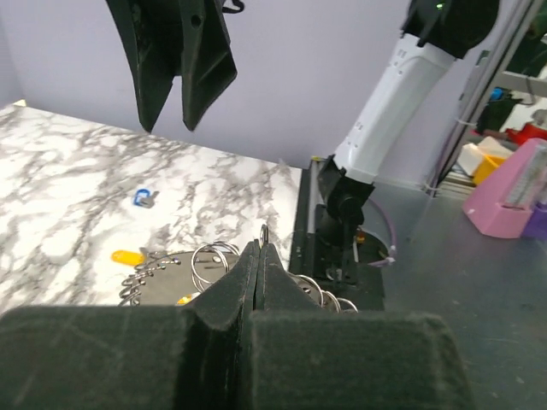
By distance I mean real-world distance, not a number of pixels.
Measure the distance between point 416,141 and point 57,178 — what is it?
747 mm

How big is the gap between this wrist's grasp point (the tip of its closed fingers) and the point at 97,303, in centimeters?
35.5

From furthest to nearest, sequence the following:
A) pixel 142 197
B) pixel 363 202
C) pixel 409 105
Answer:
pixel 142 197 > pixel 363 202 > pixel 409 105

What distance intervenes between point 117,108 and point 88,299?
56.3 cm

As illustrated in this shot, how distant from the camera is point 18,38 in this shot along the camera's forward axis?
75.1 cm

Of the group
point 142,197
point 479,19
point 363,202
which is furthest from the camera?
point 142,197

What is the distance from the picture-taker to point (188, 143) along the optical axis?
805mm

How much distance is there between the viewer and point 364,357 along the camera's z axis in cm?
3.1

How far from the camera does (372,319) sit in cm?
3.3

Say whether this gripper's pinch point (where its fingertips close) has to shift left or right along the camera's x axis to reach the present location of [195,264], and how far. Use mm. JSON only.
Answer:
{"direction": "left", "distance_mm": 112}

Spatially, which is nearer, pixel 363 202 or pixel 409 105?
pixel 409 105

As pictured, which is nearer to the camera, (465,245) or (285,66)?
(465,245)

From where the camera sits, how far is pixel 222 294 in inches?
3.50

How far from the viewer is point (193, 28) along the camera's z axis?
0.834 ft

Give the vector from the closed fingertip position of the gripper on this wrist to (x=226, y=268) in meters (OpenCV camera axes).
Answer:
(-0.067, 0.069, 0.345)

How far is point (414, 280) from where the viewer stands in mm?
553

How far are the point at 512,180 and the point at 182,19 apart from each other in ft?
2.228

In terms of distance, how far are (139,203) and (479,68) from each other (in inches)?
27.79

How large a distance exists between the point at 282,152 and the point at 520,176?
505mm

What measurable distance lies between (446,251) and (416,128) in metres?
0.290

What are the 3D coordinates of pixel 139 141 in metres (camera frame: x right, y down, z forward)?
(-0.311, -0.155, 0.761)

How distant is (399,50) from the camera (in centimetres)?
40.5

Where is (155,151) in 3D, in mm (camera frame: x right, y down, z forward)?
(-266, -127, 736)

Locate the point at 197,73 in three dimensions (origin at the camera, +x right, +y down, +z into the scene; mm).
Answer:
(-64, -110, 272)

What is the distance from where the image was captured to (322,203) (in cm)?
69.5

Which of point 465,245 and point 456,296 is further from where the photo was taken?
point 465,245

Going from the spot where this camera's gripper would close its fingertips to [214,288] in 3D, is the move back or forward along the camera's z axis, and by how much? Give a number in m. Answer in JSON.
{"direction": "back", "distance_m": 0.055}
